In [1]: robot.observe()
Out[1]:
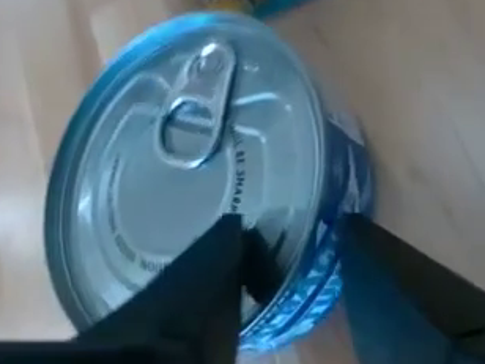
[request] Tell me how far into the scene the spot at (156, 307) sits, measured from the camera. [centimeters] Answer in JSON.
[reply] {"value_cm": 6.6}
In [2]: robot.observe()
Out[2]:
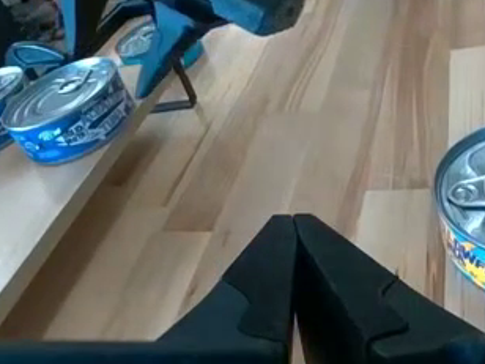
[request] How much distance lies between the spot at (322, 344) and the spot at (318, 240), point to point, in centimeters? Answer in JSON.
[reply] {"value_cm": 1.8}
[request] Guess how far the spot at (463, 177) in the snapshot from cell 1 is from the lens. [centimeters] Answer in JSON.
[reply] {"value_cm": 10.7}
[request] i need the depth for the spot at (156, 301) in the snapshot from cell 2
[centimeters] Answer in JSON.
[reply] {"value_cm": 28.2}
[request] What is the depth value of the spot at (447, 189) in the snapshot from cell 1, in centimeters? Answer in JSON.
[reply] {"value_cm": 10.8}
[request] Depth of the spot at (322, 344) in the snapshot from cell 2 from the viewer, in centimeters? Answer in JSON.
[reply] {"value_cm": 8.1}
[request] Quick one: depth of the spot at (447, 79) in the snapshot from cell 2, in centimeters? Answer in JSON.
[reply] {"value_cm": 34.1}
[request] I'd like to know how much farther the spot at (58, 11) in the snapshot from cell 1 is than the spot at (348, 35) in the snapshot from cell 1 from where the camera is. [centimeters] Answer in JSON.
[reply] {"value_cm": 7.6}
